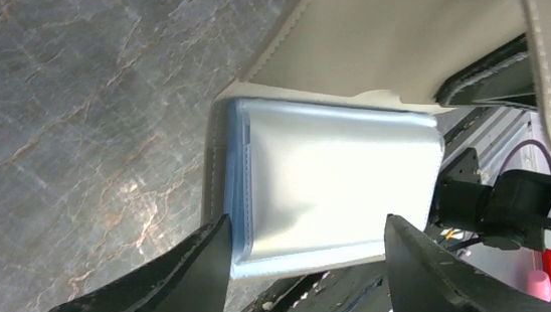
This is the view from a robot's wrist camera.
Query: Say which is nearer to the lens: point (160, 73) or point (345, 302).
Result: point (160, 73)
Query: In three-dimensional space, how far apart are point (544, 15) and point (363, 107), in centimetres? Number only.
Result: 7.8
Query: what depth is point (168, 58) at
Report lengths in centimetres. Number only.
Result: 32.8
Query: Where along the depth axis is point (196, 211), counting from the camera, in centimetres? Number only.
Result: 35.2
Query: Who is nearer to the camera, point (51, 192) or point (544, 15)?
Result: point (544, 15)
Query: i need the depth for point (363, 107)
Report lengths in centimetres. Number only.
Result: 16.7
